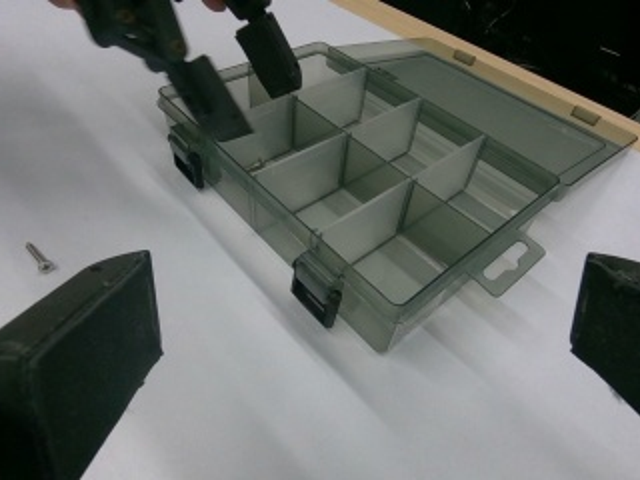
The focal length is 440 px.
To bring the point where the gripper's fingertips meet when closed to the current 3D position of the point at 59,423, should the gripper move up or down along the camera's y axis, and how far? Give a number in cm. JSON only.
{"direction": "down", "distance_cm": 1.7}

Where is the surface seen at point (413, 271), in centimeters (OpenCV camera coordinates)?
(4.9, 1.6, 22.6)

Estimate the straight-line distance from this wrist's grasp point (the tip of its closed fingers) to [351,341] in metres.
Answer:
0.096

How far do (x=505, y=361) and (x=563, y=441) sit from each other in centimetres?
3.8

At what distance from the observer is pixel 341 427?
17.4 centimetres

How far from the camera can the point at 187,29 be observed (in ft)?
1.340

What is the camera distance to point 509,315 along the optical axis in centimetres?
21.5

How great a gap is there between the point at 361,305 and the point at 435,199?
6.6 cm

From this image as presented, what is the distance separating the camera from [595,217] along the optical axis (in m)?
0.268

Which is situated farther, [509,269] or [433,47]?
[433,47]

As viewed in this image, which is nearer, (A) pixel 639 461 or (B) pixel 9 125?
(A) pixel 639 461

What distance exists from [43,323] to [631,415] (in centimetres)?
22.3

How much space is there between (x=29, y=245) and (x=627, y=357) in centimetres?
25.1

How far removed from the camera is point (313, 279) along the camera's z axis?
0.187 meters

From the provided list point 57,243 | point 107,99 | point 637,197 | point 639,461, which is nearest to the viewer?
point 639,461

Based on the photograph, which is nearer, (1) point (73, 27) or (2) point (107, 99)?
(2) point (107, 99)

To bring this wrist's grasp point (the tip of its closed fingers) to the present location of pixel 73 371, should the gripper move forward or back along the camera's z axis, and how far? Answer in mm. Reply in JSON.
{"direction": "back", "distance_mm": 49}

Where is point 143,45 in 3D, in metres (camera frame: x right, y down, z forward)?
(-0.076, -0.084, 0.188)

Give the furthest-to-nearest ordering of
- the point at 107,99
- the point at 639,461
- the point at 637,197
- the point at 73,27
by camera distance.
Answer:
the point at 73,27 > the point at 107,99 > the point at 637,197 > the point at 639,461

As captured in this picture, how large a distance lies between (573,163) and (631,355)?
0.261 m

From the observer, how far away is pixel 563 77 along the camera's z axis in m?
1.682

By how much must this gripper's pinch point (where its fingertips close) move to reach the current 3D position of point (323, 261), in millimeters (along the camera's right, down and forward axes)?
(-9, 1, 73)

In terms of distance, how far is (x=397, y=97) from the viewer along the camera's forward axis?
283 millimetres

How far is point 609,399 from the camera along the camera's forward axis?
0.189 metres

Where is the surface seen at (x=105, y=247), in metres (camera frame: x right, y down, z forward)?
(-0.112, 0.004, 0.227)

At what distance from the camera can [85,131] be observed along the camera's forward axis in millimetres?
292

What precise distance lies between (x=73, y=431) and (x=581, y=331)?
9.1 cm
